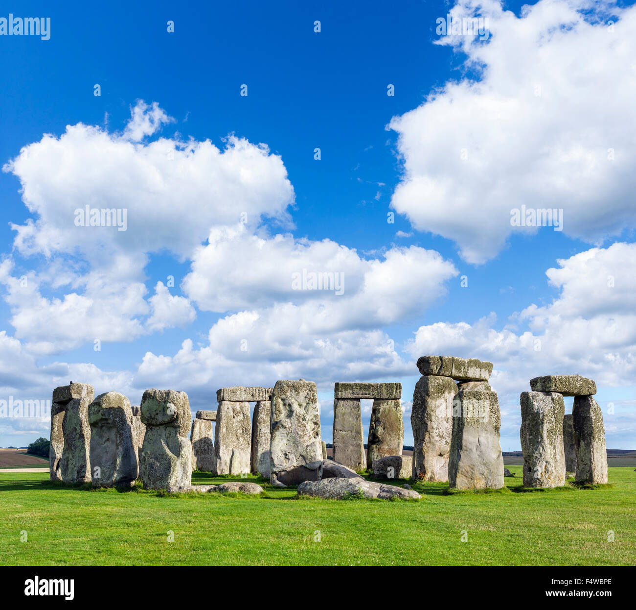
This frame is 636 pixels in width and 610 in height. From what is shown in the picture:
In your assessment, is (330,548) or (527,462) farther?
(527,462)

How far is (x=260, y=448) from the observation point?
2361 centimetres

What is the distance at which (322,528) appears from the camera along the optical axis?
363 inches

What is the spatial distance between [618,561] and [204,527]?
19.8 ft

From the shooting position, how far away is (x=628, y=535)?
8992 mm

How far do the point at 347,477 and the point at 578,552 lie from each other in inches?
311

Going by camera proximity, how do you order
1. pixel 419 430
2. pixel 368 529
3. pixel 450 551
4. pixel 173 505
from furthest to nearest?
1. pixel 419 430
2. pixel 173 505
3. pixel 368 529
4. pixel 450 551

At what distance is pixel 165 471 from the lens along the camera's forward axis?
559 inches

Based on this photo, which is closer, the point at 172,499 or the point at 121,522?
the point at 121,522

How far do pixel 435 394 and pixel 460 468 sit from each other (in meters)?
4.43

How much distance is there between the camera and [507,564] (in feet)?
23.5

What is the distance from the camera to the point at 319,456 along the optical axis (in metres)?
16.7

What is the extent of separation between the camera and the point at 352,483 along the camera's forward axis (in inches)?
513

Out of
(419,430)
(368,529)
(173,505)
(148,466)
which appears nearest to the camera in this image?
(368,529)

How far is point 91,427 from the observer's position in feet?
53.7

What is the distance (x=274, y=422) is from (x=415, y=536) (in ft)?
28.1

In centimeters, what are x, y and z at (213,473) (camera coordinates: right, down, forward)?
(-446, 718, 2459)

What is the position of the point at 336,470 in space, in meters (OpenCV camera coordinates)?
(0.50, 4.51, 15.77)

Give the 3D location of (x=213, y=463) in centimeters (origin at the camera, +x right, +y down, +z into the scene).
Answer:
(-484, 732, 2669)

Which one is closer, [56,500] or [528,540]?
[528,540]

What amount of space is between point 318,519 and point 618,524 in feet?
17.2

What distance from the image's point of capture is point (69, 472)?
17.9 meters
